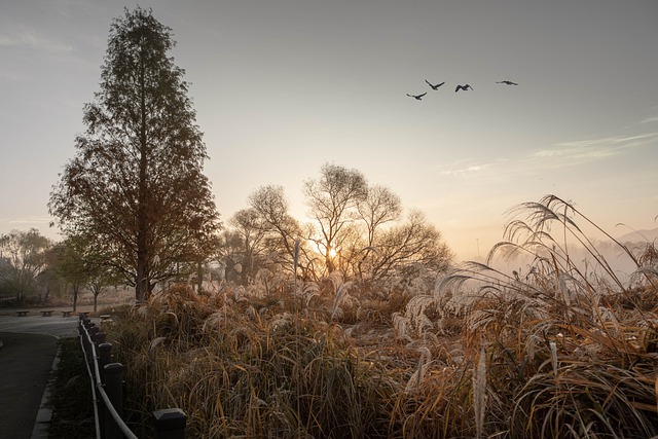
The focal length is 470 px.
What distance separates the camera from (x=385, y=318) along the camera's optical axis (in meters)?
8.53

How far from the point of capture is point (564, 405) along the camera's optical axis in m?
2.50

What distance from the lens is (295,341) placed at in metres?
4.37

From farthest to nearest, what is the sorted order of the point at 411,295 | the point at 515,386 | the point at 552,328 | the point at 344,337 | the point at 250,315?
the point at 411,295 > the point at 250,315 > the point at 344,337 > the point at 552,328 > the point at 515,386

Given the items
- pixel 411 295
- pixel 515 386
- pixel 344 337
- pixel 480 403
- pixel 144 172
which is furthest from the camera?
pixel 144 172

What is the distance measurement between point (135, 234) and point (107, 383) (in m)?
16.3

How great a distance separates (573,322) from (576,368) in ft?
2.84

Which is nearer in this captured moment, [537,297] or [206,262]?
[537,297]

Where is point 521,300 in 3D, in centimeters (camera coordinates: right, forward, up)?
(155, 376, -65)

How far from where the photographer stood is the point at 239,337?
5977 millimetres

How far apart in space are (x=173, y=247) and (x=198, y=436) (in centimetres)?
1719

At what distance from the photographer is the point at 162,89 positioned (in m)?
20.4

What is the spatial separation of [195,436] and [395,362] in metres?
1.86

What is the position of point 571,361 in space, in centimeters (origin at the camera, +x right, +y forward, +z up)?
(137, 266, -80)

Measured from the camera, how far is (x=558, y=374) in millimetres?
2623

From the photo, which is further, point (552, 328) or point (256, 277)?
point (256, 277)

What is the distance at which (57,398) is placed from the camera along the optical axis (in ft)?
24.5

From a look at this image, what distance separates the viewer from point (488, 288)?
3.55 m

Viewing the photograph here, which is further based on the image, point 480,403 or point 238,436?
point 238,436

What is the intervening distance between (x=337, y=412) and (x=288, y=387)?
1.92 ft

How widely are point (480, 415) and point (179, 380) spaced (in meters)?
3.94

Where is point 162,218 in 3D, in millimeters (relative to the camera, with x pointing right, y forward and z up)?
(-6757, 19094, 42)

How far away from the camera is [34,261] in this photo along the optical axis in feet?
207
